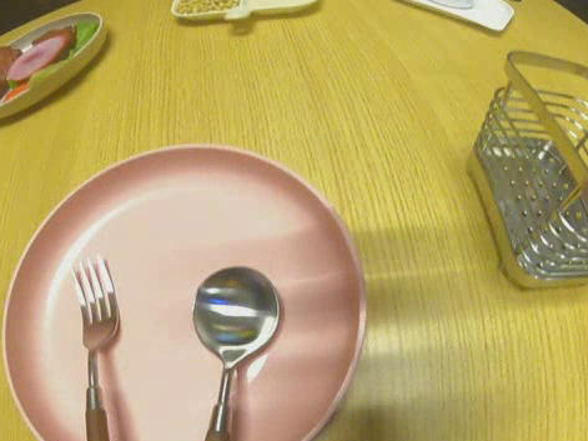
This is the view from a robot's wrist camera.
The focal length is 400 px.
Camera distance of the spoon at pixel [222, 385]?
Answer: 17.5 centimetres
At what distance from the camera does the pink plate at pixel [264, 199] appear?
Answer: 23.2 centimetres
How much extra depth does the spot at pixel [0, 336] have over the spot at pixel [55, 415]?
Answer: 4.4 centimetres
What is the distance between the camera and the spot at pixel [342, 105]?
Answer: 28.3 centimetres
Please report the distance between the lens and the spot at pixel [246, 380].
Answer: 18.4 centimetres
How far away does the spot at pixel [443, 305] sit from the point where this was shot?
Answer: 20.2 centimetres
